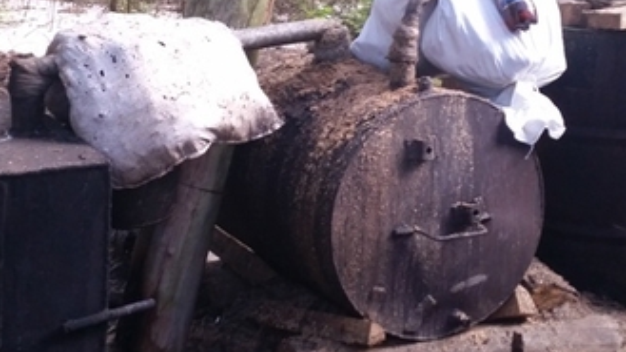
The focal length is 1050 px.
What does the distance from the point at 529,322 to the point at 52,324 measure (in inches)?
71.1

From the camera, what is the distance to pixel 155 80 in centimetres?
307

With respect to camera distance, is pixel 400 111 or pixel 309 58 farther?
pixel 309 58

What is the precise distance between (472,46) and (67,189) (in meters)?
1.57

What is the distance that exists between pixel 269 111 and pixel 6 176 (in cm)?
93

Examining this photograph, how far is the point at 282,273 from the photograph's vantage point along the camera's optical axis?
12.9ft

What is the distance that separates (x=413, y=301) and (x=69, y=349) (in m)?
1.24

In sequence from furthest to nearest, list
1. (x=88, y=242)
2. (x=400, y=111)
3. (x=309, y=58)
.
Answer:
(x=309, y=58), (x=400, y=111), (x=88, y=242)

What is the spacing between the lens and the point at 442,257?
365cm

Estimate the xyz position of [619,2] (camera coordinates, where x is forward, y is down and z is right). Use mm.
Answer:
(4311, -709, 1246)

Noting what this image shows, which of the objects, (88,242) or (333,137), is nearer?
(88,242)

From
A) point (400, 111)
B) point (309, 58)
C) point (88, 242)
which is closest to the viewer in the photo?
point (88, 242)

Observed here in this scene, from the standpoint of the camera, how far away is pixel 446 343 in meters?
3.70

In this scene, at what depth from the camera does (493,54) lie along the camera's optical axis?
3668mm

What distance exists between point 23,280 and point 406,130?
52.8 inches

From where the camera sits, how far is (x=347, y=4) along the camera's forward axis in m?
11.4

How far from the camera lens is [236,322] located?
399cm

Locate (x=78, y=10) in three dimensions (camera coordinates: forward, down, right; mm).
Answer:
(12010, -1925, -2730)

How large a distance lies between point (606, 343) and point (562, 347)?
0.57 feet

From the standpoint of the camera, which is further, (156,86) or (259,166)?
(259,166)

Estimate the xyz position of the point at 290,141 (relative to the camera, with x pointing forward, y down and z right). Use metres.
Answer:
(3.68, -0.12, -0.08)

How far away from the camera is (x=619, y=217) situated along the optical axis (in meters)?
4.26

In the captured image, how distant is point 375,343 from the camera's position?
140 inches
